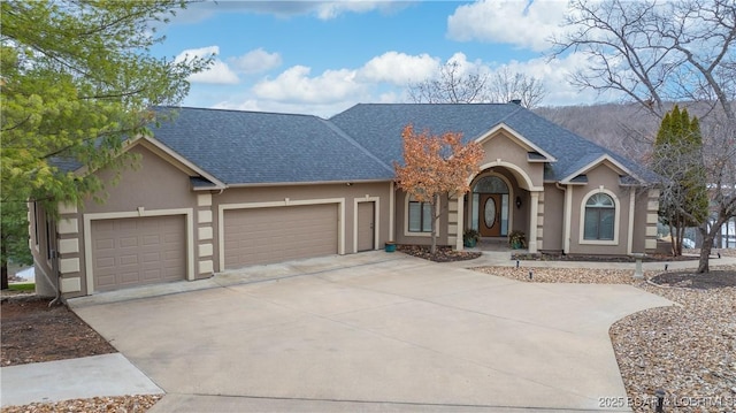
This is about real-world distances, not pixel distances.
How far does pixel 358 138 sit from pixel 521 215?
7.55m

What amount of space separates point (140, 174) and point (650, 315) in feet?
40.1

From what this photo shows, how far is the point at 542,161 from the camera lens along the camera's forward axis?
18.6 meters

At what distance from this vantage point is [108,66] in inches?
384

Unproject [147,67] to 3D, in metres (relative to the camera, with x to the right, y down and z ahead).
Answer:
(-4.48, -2.83, 10.76)

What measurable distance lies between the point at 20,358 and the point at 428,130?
586 inches

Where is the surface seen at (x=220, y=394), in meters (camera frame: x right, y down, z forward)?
(-2.01, 2.55, 7.18)

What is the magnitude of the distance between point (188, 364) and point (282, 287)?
18.6ft

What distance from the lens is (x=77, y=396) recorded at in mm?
6910

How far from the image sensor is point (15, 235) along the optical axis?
19.1 m

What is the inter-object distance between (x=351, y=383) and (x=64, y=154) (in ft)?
20.5

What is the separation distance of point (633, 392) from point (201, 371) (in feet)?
20.3

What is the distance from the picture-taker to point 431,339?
9.55 meters

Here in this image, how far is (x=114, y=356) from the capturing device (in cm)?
862

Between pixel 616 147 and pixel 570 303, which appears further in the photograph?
pixel 616 147

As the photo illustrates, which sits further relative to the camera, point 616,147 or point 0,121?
point 616,147

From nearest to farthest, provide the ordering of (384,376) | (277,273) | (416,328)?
(384,376)
(416,328)
(277,273)

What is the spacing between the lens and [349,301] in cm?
1234

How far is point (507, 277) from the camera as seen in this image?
50.0ft

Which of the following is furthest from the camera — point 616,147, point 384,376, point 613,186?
point 616,147

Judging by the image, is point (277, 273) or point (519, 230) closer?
point (277, 273)

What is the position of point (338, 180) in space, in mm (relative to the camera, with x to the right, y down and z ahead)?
(-983, -887, 17719)

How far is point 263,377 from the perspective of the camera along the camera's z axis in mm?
7719
